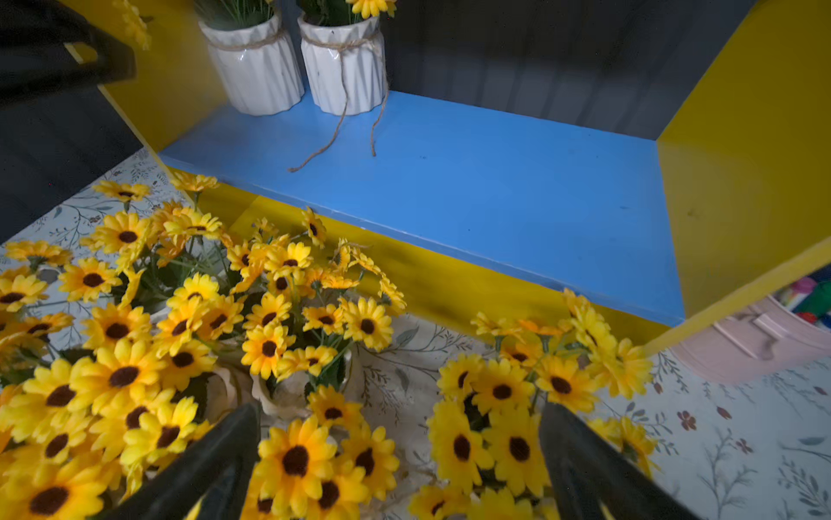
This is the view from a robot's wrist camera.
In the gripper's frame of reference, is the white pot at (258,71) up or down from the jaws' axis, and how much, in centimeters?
Up: 11.4 cm
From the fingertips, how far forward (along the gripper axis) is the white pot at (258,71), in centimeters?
Approximately 30.6 cm
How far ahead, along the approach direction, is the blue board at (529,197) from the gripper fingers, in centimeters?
Approximately 20.8 cm
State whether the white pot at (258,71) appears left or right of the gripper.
Left
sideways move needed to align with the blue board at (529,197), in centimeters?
Right: 11.6 cm
